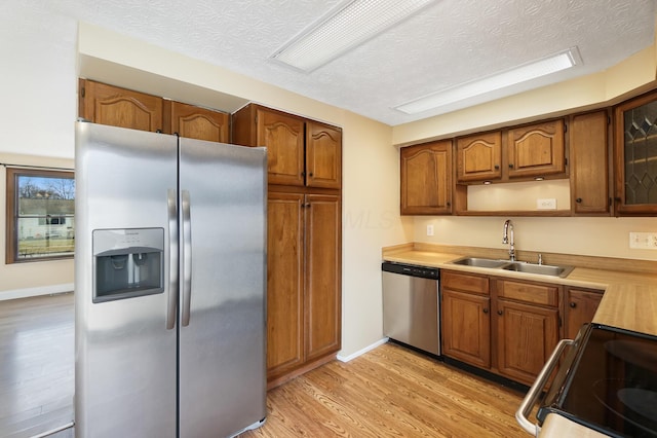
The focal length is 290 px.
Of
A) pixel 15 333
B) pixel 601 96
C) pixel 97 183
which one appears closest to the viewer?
pixel 97 183

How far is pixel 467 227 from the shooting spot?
126 inches

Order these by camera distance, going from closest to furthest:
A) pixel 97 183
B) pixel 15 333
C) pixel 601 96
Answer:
pixel 97 183 → pixel 601 96 → pixel 15 333

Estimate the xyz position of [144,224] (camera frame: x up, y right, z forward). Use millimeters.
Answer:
(-29, -936, 1477)

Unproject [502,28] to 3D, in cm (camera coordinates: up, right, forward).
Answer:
(105, 96, 160)

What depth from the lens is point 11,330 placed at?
351 centimetres

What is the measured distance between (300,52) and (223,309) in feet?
5.50

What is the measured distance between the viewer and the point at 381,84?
7.52 feet

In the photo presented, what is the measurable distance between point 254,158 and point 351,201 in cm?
130

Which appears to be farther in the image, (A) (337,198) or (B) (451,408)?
(A) (337,198)

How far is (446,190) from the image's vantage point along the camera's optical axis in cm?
305

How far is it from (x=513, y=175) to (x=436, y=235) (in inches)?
43.8

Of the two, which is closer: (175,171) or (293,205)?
(175,171)

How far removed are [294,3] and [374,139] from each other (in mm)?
1874

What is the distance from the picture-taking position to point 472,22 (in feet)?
5.07

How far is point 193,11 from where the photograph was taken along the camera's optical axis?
1481 mm

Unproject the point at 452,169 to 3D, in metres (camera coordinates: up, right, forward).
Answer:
(0.51, 1.27, 2.99)

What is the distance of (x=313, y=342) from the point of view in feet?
8.57

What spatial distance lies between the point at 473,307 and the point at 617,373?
169 cm

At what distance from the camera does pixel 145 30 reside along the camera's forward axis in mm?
1628

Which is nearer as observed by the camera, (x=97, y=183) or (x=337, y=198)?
(x=97, y=183)

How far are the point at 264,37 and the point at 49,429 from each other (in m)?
2.79

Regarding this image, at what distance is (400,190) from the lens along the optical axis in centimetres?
347
